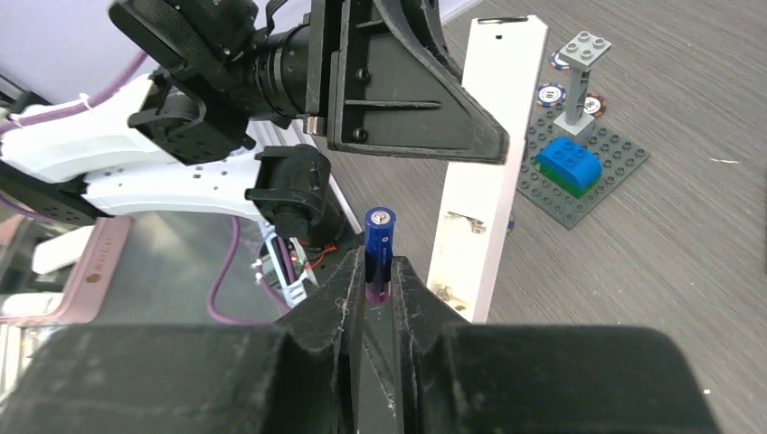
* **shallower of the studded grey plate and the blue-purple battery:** the blue-purple battery
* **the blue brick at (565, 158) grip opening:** 1.6 in
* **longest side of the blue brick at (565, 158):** 2.4 in
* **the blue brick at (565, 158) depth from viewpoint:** 16.4 in
